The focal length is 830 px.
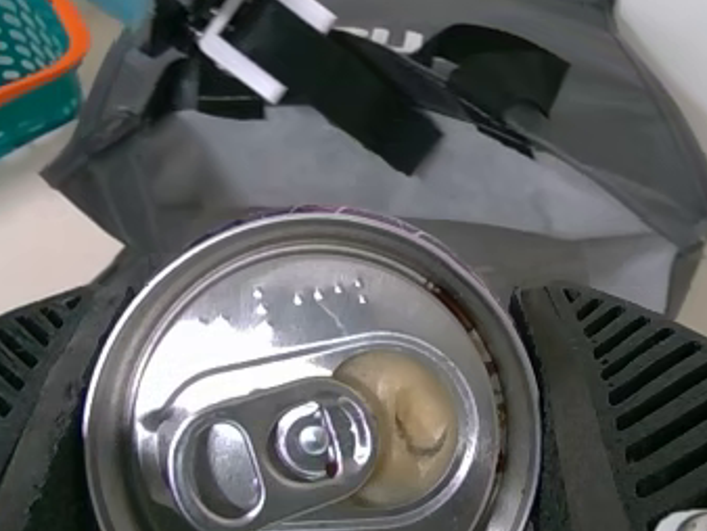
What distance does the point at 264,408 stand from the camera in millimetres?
95

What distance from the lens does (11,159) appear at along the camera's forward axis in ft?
2.13

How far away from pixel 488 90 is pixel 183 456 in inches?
9.75

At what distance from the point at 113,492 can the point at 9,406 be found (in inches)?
0.62

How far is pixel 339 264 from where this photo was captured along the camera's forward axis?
10.0cm

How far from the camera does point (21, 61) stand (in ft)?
2.63

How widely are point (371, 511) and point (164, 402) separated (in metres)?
0.03

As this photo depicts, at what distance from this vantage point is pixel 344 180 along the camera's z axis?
341 mm

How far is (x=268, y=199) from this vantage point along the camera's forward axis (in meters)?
0.35

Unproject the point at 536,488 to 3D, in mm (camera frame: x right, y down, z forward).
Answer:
(22, 26, 97)

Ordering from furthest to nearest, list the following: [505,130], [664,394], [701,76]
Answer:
[701,76] > [505,130] > [664,394]

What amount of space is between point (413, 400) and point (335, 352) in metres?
0.01

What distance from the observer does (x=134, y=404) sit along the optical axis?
9.9 centimetres

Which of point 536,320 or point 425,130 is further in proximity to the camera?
point 425,130

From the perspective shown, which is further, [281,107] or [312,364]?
[281,107]

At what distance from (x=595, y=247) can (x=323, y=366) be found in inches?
9.43

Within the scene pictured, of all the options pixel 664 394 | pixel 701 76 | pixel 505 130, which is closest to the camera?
pixel 664 394

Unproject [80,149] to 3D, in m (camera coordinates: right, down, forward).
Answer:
(-0.100, -0.043, 0.305)

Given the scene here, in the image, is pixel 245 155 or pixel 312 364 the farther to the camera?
pixel 245 155

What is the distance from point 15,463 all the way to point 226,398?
2.3cm

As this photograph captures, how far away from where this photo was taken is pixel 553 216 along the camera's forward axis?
322 mm

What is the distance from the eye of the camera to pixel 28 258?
23.59 inches

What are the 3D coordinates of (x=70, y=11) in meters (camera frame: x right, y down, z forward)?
(-0.226, -0.203, 0.660)
